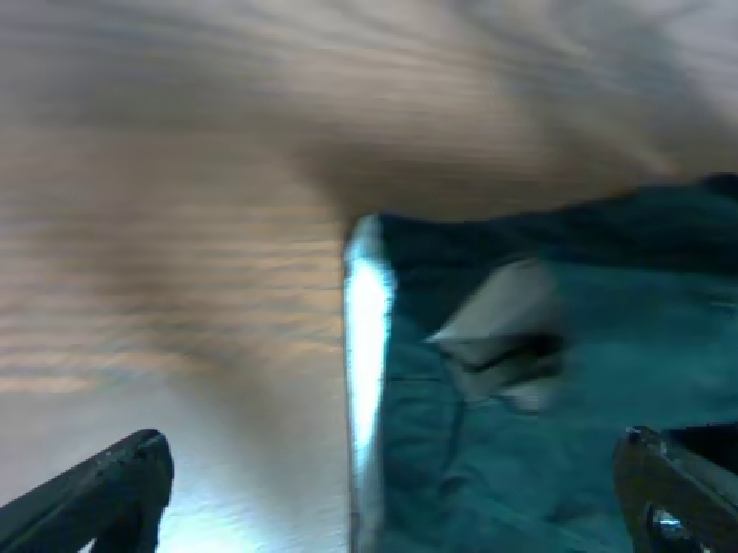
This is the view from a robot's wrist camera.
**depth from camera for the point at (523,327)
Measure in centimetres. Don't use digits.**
thirty-three centimetres

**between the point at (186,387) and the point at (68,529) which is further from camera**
the point at (186,387)

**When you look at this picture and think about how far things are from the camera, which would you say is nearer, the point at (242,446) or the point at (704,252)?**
the point at (242,446)

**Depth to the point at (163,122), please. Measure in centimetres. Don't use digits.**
thirty-one centimetres

